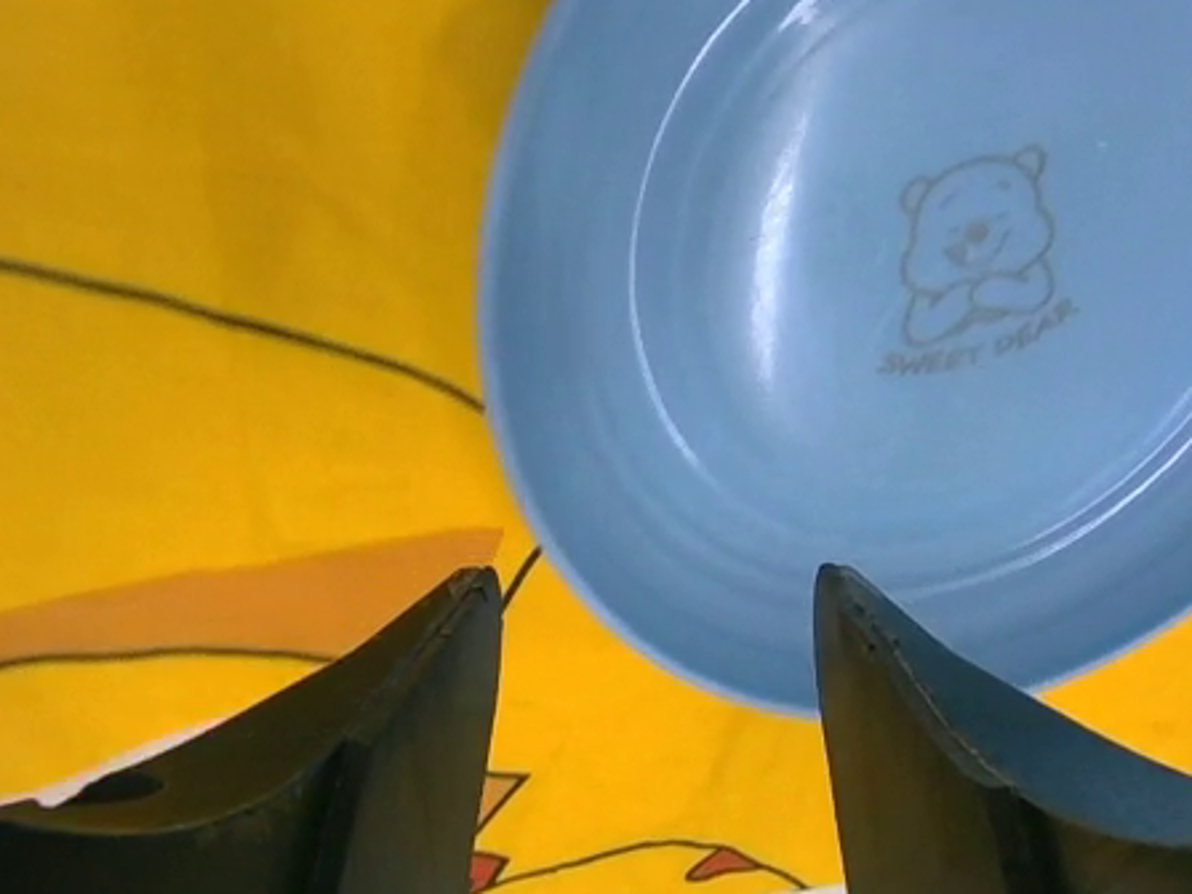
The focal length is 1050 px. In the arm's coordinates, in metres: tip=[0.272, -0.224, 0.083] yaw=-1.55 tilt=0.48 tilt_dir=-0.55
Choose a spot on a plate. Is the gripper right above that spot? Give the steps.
Plate: at (990, 185)
Where the gripper would land: (582, 440)
Gap right in the image ~ 0.085 m
Gap up in the image ~ 0.039 m
Image right, in the arm's axes = (cos(yaw), sin(yaw)) = (cos(-1.55), sin(-1.55)) = (0.021, -1.000)
Image up, in the arm's axes = (-sin(yaw), cos(yaw)) = (1.000, 0.021)
Move = gap right * image right + gap up * image up = 0.085 * (0.021, -1.000) + 0.039 * (1.000, 0.021) = (0.041, -0.084) m
Goal = tip + move = (0.272, -0.224) + (0.041, -0.084) = (0.313, -0.308) m
Distance to move = sqrt(0.041**2 + (-0.084)**2) = 0.093 m
Lined up (within 0.02 m)? 0.093 >= 0.02, so no
